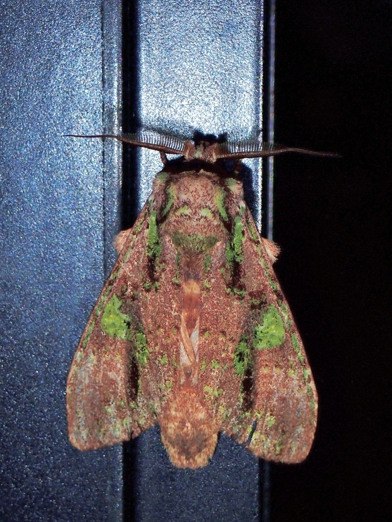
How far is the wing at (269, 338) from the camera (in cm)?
15.0
